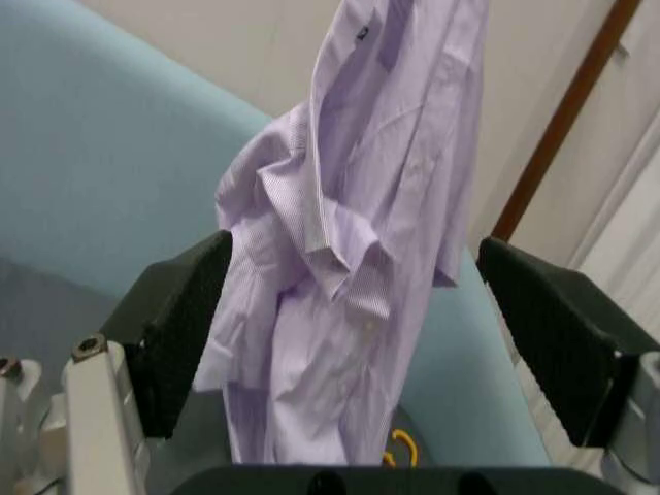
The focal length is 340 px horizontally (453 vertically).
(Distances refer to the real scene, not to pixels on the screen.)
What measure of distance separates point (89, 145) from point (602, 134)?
53.75 inches

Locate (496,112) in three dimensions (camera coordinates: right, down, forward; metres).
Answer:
(0.475, -0.288, 0.929)

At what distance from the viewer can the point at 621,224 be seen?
1.024m

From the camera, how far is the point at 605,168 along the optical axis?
107.8 cm

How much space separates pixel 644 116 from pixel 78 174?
153.3cm

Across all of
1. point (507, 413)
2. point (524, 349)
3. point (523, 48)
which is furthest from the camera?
point (523, 48)

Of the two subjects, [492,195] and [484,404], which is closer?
[484,404]

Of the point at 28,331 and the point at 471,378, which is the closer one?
the point at 28,331

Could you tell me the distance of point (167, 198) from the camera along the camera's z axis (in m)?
0.656

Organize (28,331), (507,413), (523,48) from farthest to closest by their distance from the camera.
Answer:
(523,48)
(507,413)
(28,331)

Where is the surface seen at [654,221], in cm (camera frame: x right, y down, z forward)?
(95.1, -6.3, 96.1)

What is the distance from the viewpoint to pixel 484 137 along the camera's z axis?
94.2cm

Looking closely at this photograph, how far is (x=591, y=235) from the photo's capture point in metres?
1.105

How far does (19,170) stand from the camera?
22.88 inches

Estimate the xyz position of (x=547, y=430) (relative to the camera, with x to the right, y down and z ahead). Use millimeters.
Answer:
(714, 439, 1073)

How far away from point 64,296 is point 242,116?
41.3 cm

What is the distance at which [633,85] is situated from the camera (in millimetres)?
995

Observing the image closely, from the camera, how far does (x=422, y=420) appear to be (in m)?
0.846

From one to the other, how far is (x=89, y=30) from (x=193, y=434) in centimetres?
55.1

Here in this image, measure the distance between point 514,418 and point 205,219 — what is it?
0.683 m

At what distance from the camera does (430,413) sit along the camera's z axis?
829mm

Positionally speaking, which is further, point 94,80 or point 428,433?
point 428,433

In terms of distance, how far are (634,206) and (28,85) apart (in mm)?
1510
